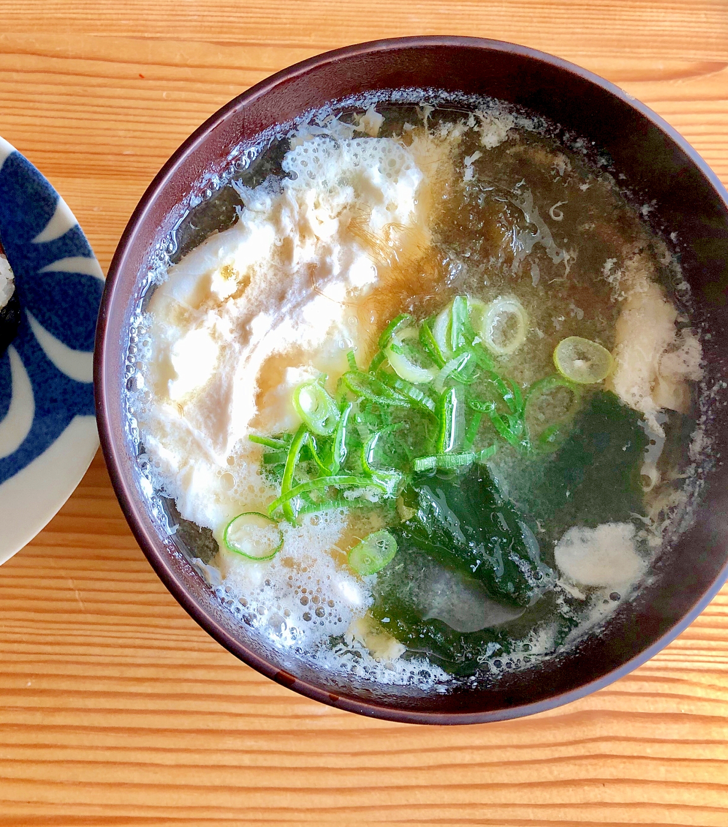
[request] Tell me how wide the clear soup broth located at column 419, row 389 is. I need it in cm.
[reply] 10.2 centimetres
